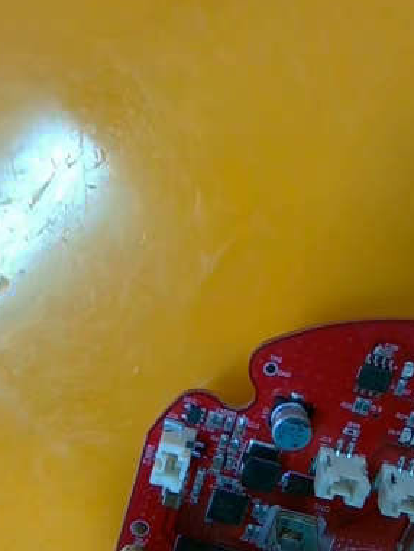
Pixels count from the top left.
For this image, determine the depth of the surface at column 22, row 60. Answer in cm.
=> Around 11.1 cm.
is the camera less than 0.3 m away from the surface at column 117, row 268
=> Yes.
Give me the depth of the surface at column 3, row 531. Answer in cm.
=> Around 12.1 cm.
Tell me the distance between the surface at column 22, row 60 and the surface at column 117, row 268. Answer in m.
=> Around 0.043 m.
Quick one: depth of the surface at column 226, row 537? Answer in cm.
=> Around 10.3 cm.
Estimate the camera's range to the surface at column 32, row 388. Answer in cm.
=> Around 11.7 cm.
